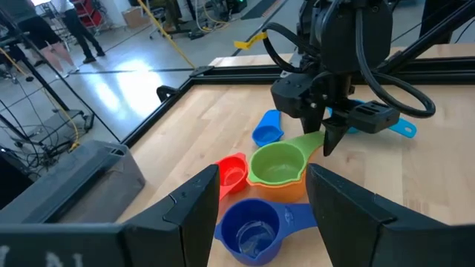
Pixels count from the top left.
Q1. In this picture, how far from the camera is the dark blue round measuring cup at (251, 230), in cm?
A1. Estimated at 32.2 cm.

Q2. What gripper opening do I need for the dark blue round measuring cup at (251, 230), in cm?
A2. Around 9.6 cm, I'd say.

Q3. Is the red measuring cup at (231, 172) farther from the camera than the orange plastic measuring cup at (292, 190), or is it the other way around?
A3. The red measuring cup, it's more distant.

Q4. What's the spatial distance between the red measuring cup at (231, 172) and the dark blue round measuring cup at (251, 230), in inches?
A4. The distance is about 4.3 in.

